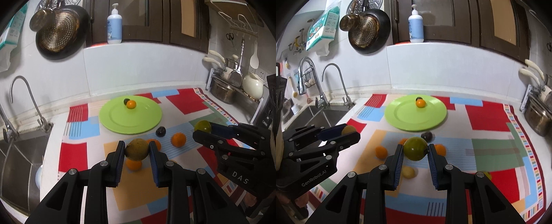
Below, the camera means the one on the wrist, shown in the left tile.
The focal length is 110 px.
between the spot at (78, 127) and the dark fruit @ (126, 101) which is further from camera the dark fruit @ (126, 101)
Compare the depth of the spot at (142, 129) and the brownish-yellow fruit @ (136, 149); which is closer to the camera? the brownish-yellow fruit @ (136, 149)
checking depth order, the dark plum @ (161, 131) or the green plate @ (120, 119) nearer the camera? the dark plum
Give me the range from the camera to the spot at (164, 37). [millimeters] 414 millimetres
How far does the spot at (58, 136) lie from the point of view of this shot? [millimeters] 288 millimetres
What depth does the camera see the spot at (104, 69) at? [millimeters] 376 millimetres
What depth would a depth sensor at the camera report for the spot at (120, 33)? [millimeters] 316 millimetres
